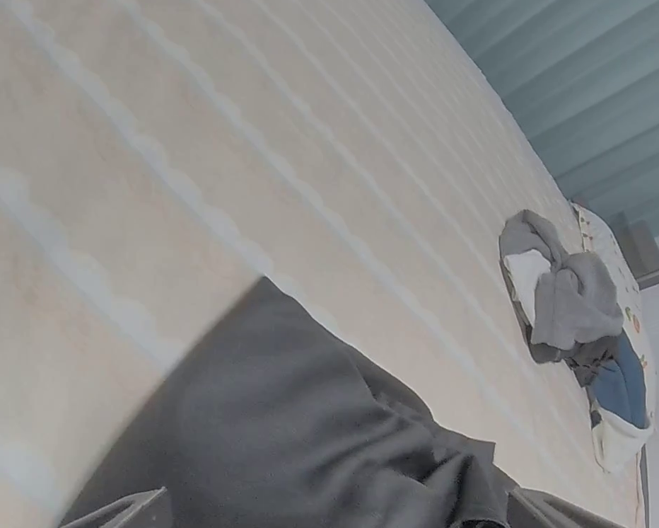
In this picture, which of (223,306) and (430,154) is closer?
(223,306)

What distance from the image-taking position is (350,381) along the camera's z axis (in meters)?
0.19

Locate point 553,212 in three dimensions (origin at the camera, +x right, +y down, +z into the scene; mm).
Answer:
(602, -153, 905)

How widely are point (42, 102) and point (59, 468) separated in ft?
0.59

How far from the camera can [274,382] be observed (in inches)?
6.62

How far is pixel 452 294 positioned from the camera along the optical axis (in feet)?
1.14

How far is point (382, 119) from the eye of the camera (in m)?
0.40

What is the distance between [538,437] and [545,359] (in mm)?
110

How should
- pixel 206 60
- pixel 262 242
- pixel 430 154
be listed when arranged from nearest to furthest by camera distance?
pixel 262 242
pixel 206 60
pixel 430 154

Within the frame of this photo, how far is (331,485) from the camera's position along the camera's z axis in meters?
0.16

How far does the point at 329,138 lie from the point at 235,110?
0.09m

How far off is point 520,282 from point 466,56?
0.92 meters

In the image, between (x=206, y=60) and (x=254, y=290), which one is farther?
(x=206, y=60)

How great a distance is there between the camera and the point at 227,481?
0.441 feet

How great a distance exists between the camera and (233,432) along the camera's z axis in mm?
146

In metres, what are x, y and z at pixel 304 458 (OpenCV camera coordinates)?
(-0.012, 0.091, 0.157)

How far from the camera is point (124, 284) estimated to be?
0.515 feet

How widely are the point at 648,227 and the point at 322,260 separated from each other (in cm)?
186.8

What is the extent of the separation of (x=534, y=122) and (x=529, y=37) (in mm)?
341

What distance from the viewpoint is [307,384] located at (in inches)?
6.92

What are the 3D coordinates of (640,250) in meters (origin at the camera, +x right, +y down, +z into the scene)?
(1.329, -0.100, 1.291)

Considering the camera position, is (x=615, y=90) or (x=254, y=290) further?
(x=615, y=90)

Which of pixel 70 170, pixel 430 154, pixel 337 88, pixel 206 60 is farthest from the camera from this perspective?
pixel 430 154
